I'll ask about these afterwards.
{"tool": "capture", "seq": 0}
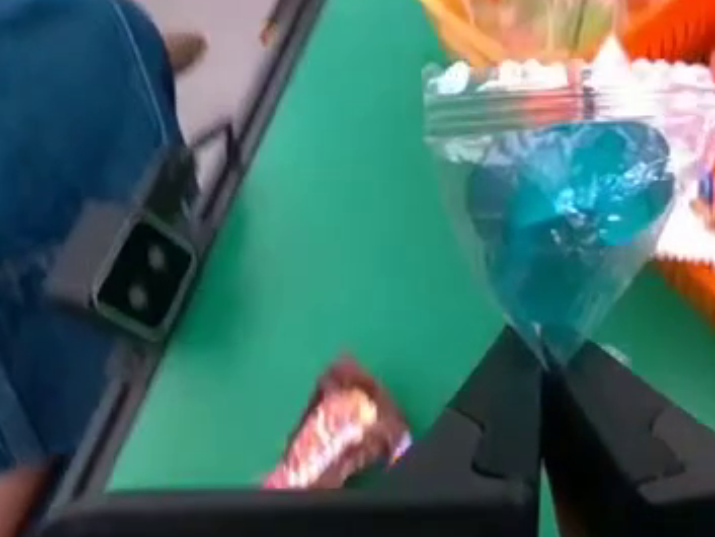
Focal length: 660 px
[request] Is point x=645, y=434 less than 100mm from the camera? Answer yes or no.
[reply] yes
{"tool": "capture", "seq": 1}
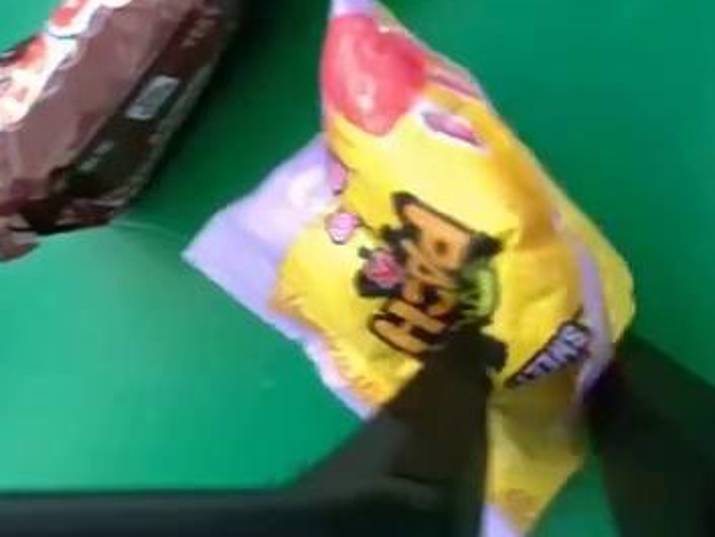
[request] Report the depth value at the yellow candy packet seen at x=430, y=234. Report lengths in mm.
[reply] approximately 83mm
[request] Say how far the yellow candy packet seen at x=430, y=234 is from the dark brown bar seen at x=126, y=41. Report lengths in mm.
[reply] approximately 60mm
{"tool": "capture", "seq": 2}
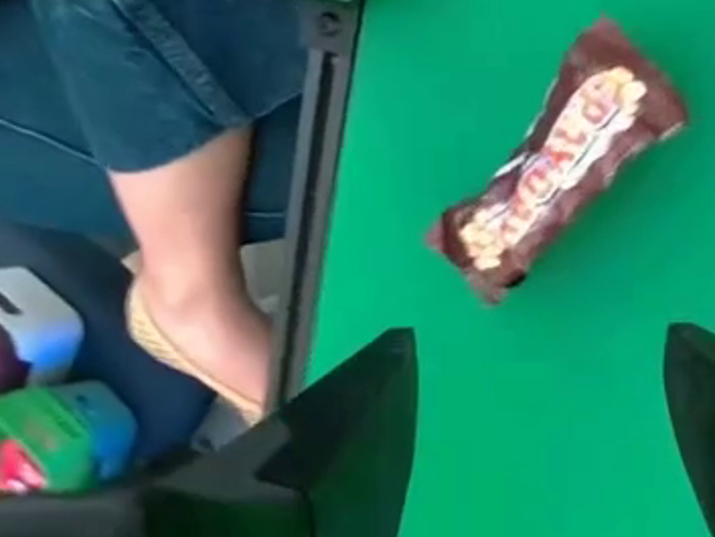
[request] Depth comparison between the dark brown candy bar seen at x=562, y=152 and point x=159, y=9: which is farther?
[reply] point x=159, y=9
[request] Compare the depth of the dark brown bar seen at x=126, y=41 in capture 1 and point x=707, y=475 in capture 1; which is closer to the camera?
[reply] point x=707, y=475 in capture 1
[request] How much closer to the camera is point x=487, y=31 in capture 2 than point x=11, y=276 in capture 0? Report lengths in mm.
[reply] 142mm
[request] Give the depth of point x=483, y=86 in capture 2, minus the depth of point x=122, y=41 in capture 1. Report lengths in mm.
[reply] 118mm
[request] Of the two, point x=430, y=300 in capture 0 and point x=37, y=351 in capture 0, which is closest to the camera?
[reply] point x=430, y=300 in capture 0
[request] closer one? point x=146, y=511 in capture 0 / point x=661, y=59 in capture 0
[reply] point x=146, y=511 in capture 0
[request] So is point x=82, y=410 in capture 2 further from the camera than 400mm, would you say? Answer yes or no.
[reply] yes
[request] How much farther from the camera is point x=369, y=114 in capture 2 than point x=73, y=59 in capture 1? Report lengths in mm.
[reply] 142mm
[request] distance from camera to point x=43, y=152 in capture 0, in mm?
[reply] approximately 364mm
